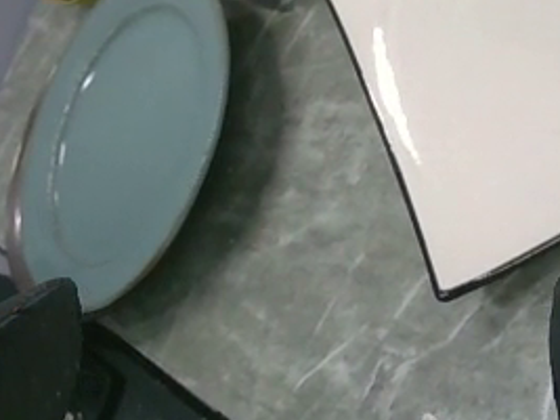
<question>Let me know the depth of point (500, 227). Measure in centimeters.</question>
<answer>approximately 31.1 cm</answer>
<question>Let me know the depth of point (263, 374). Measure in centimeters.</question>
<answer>approximately 40.9 cm</answer>
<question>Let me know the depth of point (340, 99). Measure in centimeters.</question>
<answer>approximately 42.3 cm</answer>
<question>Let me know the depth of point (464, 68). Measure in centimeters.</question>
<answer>approximately 34.8 cm</answer>
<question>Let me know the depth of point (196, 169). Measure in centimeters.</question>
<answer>approximately 43.1 cm</answer>
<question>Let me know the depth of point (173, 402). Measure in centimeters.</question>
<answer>approximately 45.1 cm</answer>
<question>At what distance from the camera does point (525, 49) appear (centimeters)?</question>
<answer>approximately 33.1 cm</answer>
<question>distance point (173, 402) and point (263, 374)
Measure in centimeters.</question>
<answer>approximately 6.9 cm</answer>
